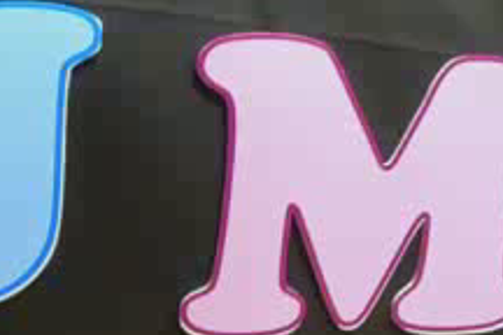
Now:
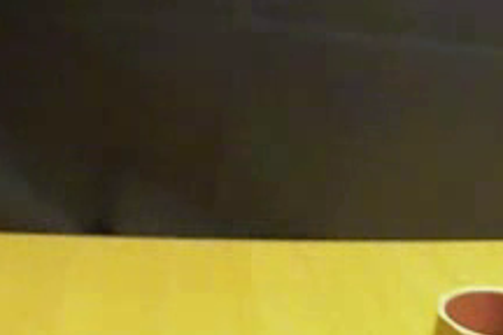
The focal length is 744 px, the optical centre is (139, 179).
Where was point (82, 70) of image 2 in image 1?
out of view
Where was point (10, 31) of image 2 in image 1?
out of view
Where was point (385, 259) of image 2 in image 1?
out of view
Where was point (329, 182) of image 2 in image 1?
out of view
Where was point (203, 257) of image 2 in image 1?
out of view
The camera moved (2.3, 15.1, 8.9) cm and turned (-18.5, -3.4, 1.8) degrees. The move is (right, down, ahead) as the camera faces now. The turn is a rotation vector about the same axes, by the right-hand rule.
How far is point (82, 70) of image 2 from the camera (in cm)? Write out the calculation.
In image 1: out of view, so can't triangulate
Depth ≈ 67.4 cm
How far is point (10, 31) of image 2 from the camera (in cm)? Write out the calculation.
In image 1: out of view, so can't triangulate
Depth ≈ 65.2 cm
